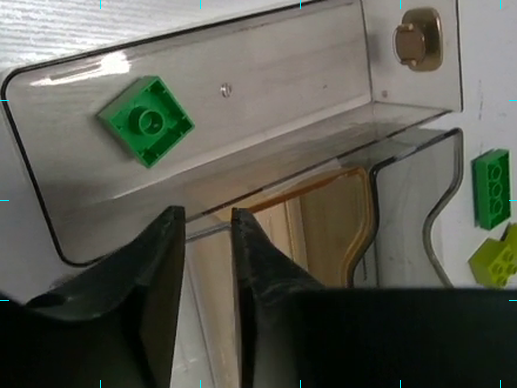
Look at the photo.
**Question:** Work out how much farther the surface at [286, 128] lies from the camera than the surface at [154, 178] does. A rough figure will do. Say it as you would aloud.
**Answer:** four centimetres

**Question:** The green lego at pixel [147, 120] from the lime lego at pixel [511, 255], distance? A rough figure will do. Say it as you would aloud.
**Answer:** thirty-five centimetres

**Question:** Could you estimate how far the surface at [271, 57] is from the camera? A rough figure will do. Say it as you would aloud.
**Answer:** twenty-seven centimetres

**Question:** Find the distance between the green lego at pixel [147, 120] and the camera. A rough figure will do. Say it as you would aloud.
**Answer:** twenty-two centimetres

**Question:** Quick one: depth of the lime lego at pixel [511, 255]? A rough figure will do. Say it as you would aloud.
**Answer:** forty-two centimetres

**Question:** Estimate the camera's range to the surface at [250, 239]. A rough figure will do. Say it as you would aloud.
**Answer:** twelve centimetres

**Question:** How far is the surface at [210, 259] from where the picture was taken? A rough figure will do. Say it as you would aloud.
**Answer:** twenty-eight centimetres

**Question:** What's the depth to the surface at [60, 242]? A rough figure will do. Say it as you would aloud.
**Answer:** twenty-three centimetres

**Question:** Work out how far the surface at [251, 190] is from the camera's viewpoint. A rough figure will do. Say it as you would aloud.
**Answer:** twenty-two centimetres

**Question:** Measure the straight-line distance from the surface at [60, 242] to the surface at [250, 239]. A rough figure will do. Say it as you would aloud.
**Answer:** fourteen centimetres

